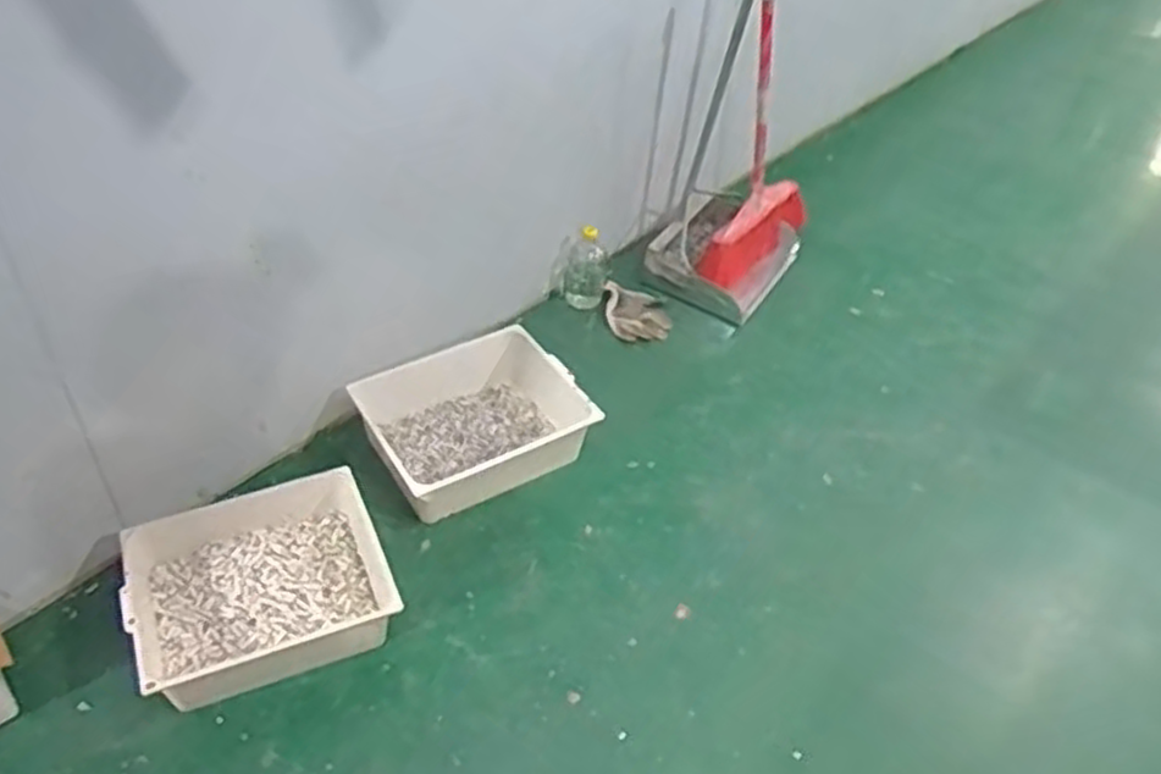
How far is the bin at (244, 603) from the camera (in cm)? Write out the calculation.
Edge pixels: (125, 632), (382, 546)
Actual span ≈ 40.6 cm
Span in pixels = √((382 - 125)² + (632 - 546)²) = 271 px
Focal length ≈ 910 px
Distance from the camera = focal length × actual span / span in pixels = 910 × 40.6 / 271 = 136.3 cm
